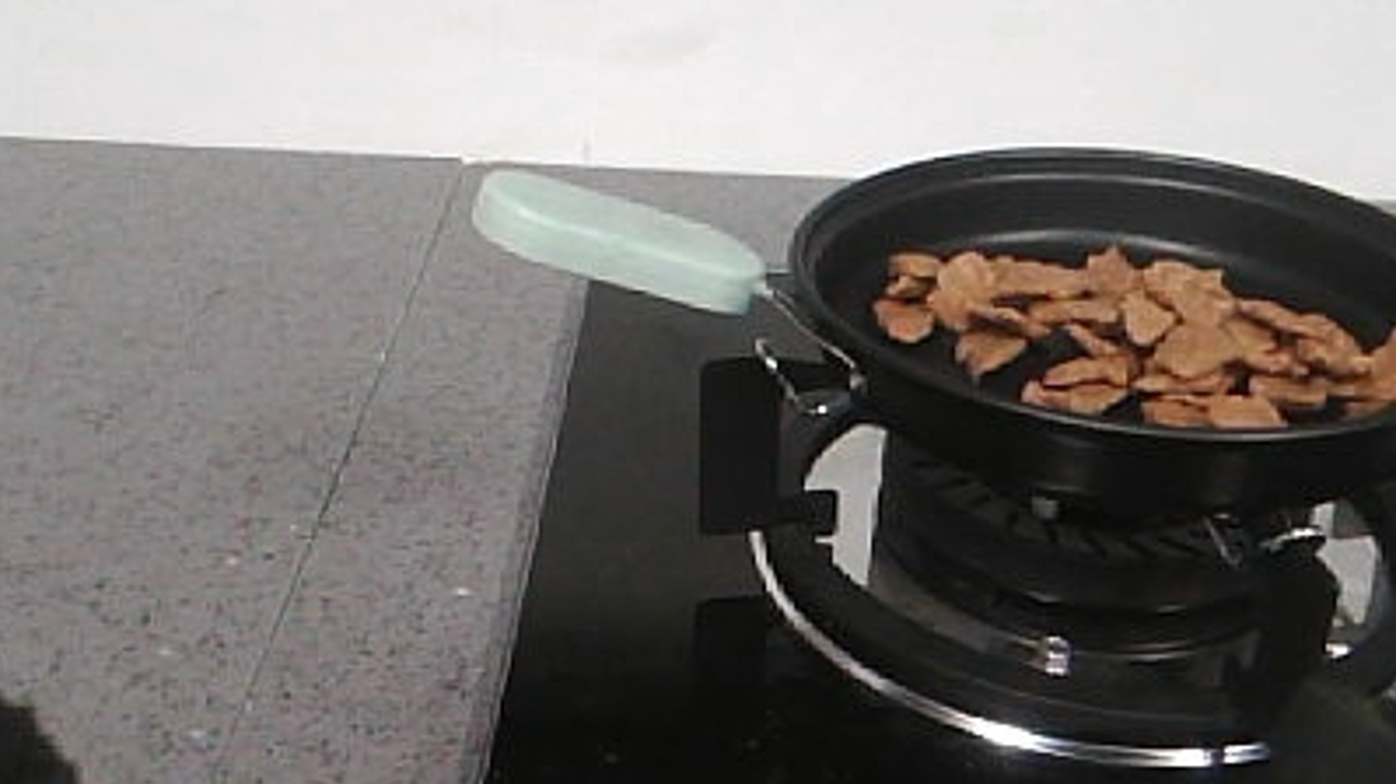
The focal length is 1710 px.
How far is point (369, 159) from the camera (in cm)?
69.0
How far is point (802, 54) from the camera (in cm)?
67.0
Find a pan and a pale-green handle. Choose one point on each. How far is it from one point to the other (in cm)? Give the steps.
Pan: at (1306, 246), depth ~ 46.9 cm
Pale-green handle: at (596, 236), depth ~ 35.5 cm
Offset in the image plane ~ 18.6 cm
Depth offset = 46.9 - 35.5 = 11.4 cm
Total distance = sqrt(offset in the image plane**2 + depth offset**2) = sqrt(18.6**2 + 11.4**2) = 21.8 cm
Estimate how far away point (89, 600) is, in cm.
43.6
